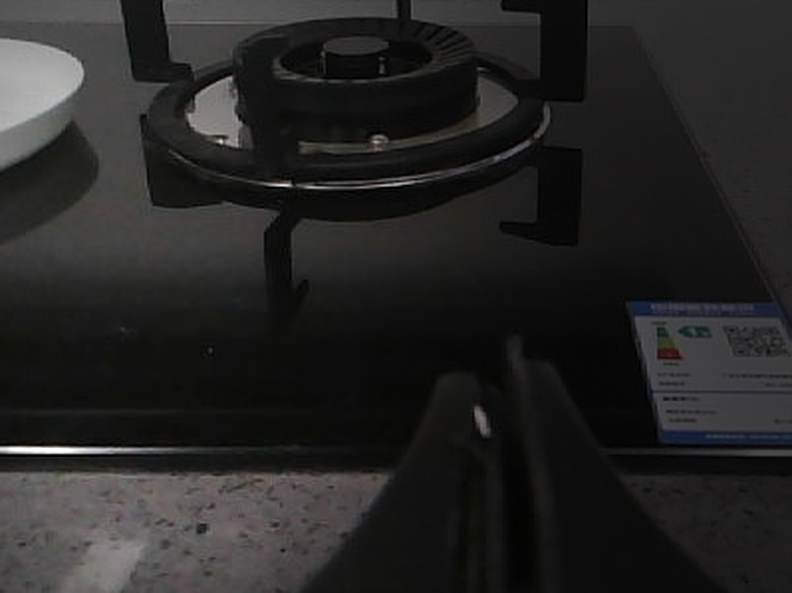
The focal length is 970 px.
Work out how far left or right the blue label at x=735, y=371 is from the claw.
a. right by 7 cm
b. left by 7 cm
a. right by 7 cm
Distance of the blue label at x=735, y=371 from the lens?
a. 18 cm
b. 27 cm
b. 27 cm
